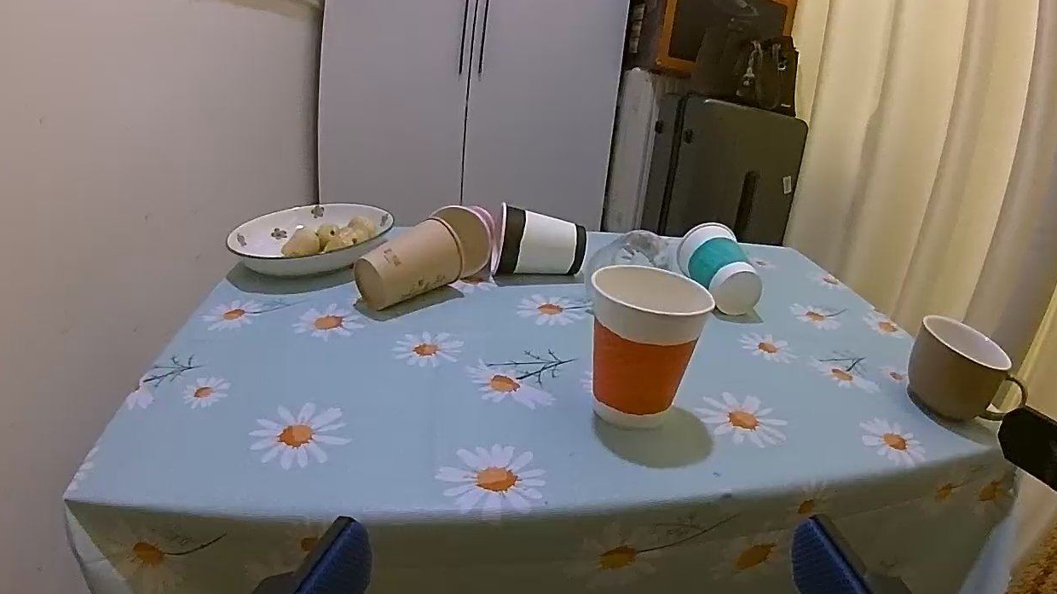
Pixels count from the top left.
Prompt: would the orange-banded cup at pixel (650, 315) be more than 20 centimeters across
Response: Nope

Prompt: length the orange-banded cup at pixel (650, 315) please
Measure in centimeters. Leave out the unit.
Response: 10.7

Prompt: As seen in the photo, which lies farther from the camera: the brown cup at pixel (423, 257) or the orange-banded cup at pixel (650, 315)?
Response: brown cup

